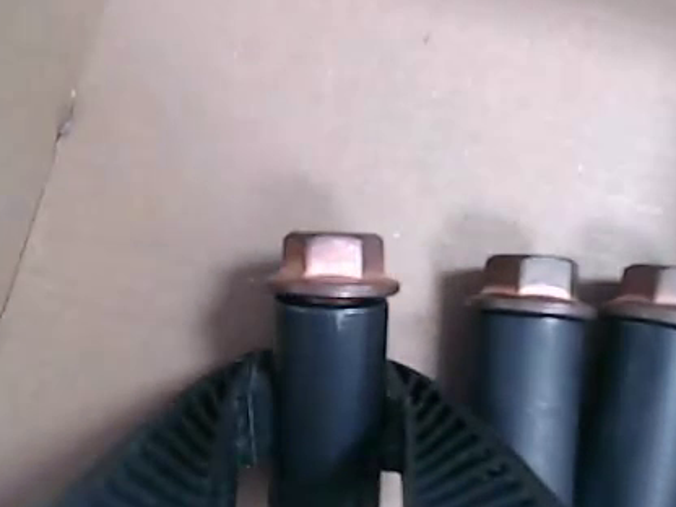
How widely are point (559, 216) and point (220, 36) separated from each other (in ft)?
0.245

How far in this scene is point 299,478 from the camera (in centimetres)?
11.6

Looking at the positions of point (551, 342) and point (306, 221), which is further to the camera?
point (306, 221)

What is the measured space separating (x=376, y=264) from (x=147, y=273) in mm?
48

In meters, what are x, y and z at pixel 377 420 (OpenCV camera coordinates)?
(0.006, 0.027, 0.119)

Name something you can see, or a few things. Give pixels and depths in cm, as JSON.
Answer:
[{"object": "bolt", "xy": [333, 262], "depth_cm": 11.4}, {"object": "sleeve", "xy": [325, 444], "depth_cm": 11.5}]

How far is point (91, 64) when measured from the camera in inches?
5.65

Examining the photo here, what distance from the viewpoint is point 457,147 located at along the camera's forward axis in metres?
0.143

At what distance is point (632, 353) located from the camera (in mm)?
123

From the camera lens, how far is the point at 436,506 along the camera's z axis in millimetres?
92

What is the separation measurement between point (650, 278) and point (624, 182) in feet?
0.084

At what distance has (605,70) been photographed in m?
0.145

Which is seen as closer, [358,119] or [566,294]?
[566,294]

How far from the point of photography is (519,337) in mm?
122

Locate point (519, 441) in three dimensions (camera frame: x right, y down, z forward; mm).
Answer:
(30, 31, 120)

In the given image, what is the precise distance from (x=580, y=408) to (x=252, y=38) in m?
0.094

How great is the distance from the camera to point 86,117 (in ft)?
0.466

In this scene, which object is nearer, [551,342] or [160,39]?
[551,342]
